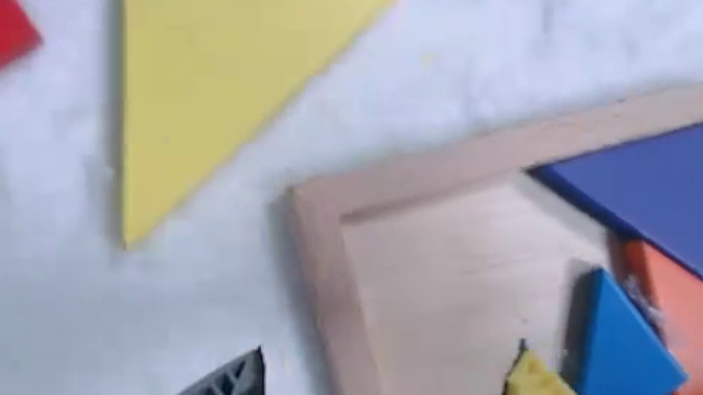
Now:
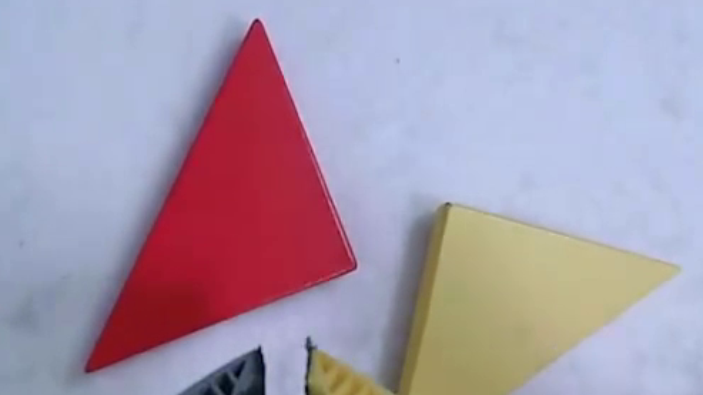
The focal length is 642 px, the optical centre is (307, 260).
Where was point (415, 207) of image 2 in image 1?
out of view
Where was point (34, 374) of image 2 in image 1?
out of view
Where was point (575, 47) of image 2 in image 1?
out of view
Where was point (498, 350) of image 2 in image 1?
[219, 98]
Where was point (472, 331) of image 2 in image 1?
[185, 83]
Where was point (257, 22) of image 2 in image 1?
out of view
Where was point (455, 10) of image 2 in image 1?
out of view
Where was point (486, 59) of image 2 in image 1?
out of view
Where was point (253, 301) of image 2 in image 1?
out of view
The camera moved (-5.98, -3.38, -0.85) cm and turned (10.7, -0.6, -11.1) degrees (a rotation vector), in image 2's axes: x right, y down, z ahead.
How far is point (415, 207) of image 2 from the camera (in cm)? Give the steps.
Match in image 1: out of view, so can't triangulate
Depth by eye ≈ 16.6 cm
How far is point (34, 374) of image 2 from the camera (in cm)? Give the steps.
Match in image 1: out of view, so can't triangulate
Depth by eye ≈ 14.7 cm
